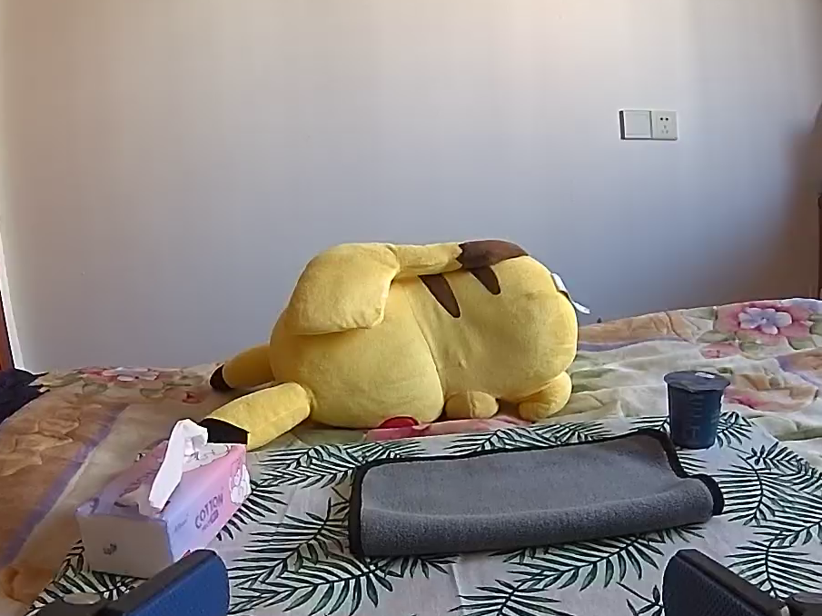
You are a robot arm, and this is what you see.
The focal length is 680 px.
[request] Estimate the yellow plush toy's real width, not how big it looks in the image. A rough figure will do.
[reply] The real width of the yellow plush toy is roughly 22 centimetres.
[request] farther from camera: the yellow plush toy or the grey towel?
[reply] Of the pair the yellow plush toy and the grey towel, the one farther out is the yellow plush toy.
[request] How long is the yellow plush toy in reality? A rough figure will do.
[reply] Judging from the image, the yellow plush toy is about 38 centimetres long.
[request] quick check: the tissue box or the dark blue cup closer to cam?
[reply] In the depth comparison of the tissue box and the dark blue cup, the closer one is the tissue box.
